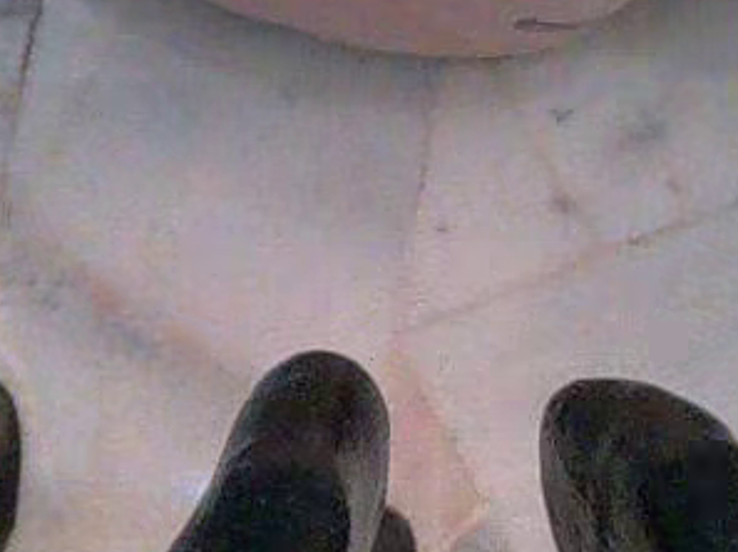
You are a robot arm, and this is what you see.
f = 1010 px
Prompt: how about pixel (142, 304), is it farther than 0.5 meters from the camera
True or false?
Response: True.

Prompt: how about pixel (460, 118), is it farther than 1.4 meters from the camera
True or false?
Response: False.

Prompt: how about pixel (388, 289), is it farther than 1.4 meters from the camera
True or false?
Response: False.

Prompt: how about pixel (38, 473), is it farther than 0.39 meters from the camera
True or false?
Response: True.

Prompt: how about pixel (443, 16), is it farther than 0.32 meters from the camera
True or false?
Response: True.

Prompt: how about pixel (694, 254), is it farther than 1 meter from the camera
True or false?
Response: False.

